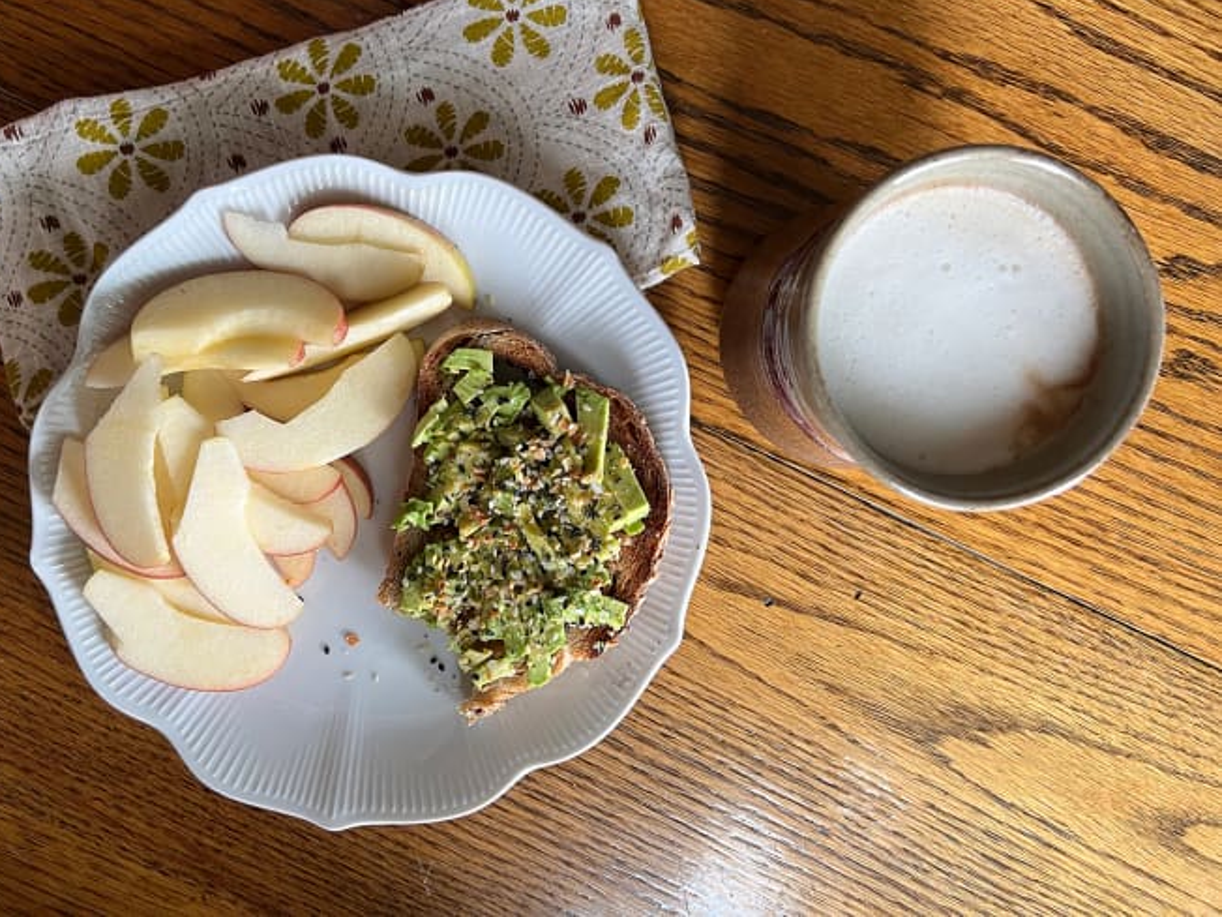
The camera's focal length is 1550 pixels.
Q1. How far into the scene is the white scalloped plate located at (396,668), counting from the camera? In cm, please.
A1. ~49 centimetres

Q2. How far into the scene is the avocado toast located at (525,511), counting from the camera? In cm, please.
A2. ~46 centimetres

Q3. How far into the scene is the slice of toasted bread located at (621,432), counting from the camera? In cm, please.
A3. ~48 centimetres

